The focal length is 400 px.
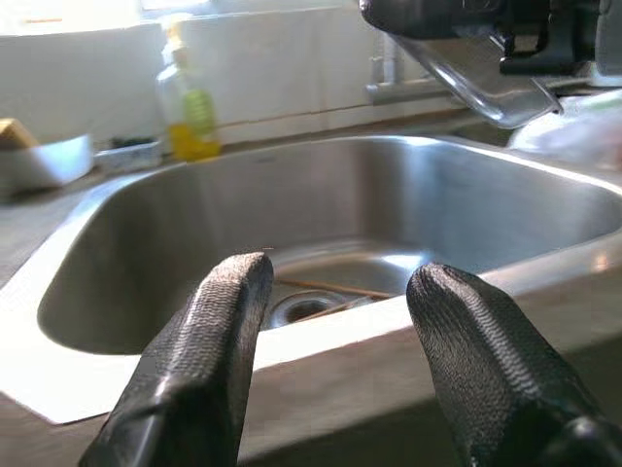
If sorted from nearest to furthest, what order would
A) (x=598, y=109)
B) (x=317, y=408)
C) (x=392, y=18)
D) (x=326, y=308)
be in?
(x=317, y=408) < (x=392, y=18) < (x=598, y=109) < (x=326, y=308)

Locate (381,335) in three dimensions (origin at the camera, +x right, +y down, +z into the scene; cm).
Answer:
(2.8, 4.4, 16.6)

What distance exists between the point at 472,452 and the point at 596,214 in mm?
327

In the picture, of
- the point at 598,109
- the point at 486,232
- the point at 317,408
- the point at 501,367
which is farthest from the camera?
the point at 486,232

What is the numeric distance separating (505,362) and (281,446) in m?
0.093

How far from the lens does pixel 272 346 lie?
6.57 inches

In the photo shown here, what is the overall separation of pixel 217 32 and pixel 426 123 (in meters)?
0.343

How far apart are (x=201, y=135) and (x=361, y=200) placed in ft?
0.827

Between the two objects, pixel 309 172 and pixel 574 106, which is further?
pixel 309 172

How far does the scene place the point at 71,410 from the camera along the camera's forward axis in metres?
0.148

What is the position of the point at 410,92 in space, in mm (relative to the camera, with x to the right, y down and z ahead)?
(139, -198, 569)

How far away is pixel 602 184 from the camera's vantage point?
0.320 metres

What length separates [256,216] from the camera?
60.5cm

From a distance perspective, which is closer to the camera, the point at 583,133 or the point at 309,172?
the point at 583,133

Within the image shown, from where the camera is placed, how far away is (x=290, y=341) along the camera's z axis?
6.66 inches

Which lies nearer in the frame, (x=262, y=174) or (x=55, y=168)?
(x=55, y=168)

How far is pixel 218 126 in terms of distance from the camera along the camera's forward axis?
607 millimetres

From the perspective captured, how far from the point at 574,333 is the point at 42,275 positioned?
0.304 m

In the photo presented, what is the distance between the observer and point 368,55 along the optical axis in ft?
2.088

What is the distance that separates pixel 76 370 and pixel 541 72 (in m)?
0.250

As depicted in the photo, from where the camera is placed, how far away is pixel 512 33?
180 millimetres

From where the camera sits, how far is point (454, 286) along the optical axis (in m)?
0.083

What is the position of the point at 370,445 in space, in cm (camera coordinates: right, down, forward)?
(2.0, 7.6, 14.0)
